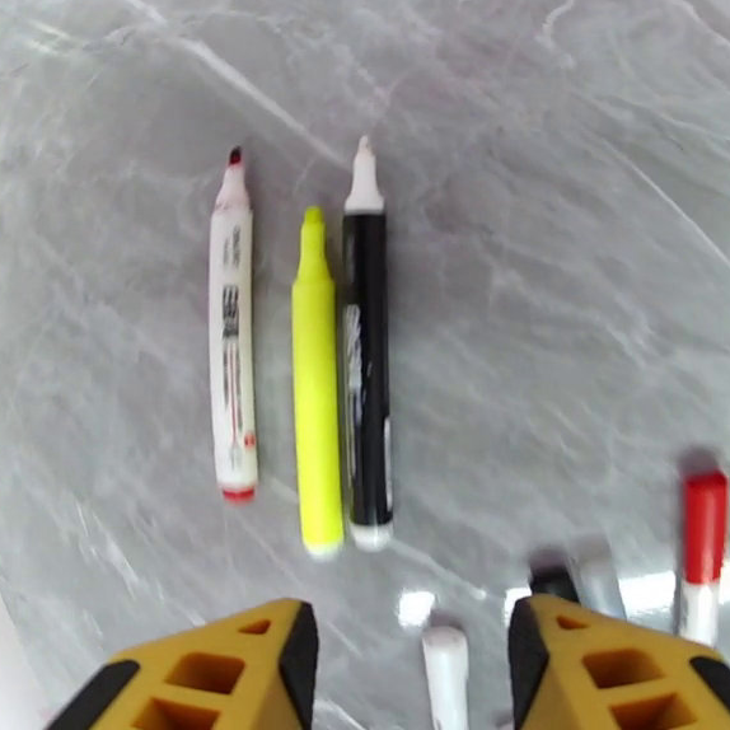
camera-to-red-capped pen @ (x=705, y=555) distance ... 15 cm.
camera-to-white pen @ (x=444, y=675) distance ... 19 cm.
up-down alignment to the white pen @ (x=444, y=675), tool frame ... 12 cm down.
L/R of the red-capped pen @ (x=705, y=555) w.r.t. gripper ... Right.
